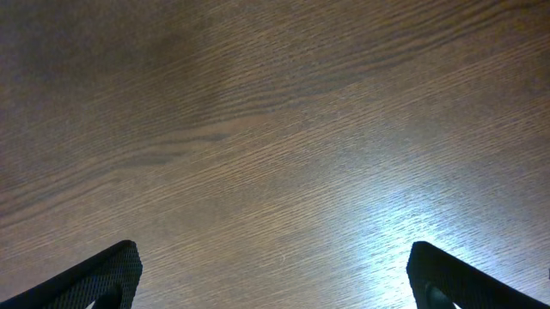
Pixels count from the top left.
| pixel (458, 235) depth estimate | 0.243 m |
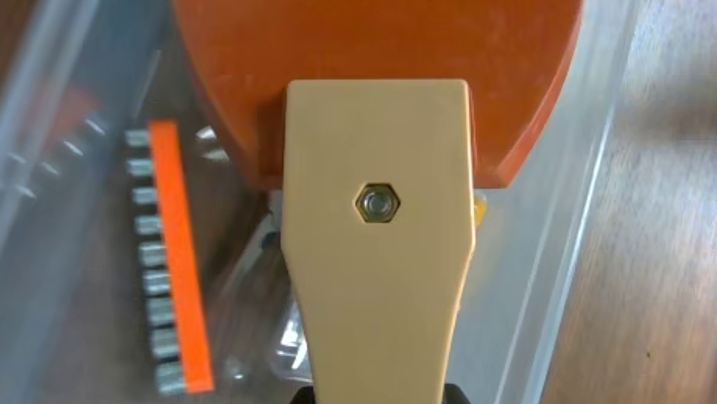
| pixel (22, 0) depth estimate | 0.229 m |
